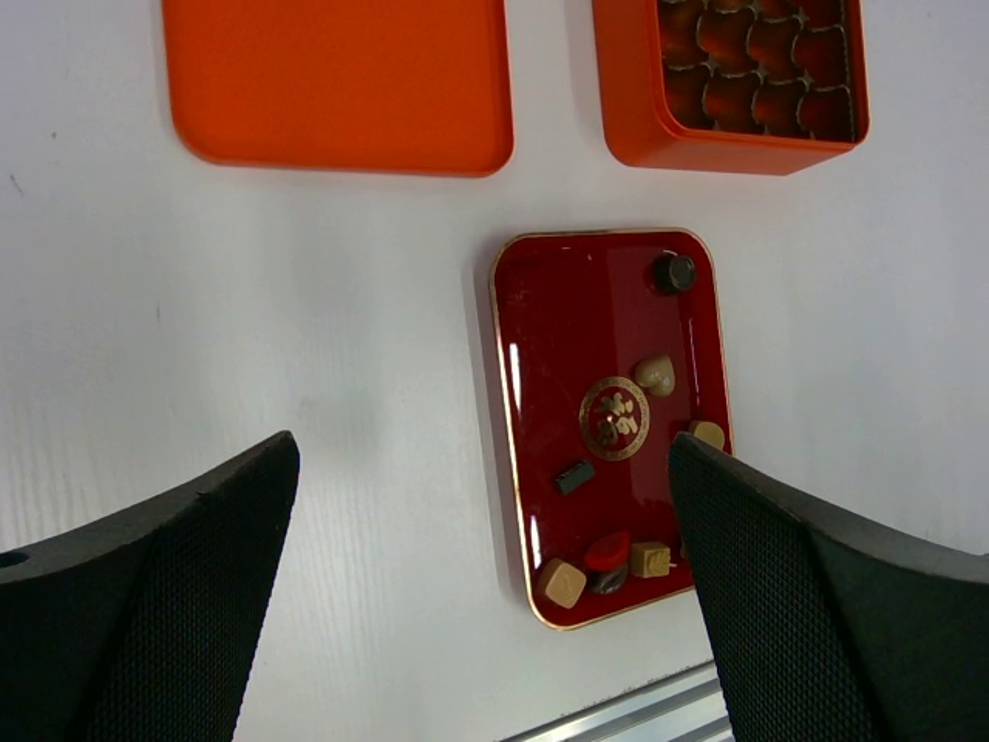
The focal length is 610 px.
1. If you push the tan square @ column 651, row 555 toward the centre of the photo, on which side of it are you, right or left?
1) right
2) left
1) right
2. If the gripper pulled the tan square sideways toward itself, which way would the tan square slide, right or left, from the camera's view?
1) left
2) right
1) left
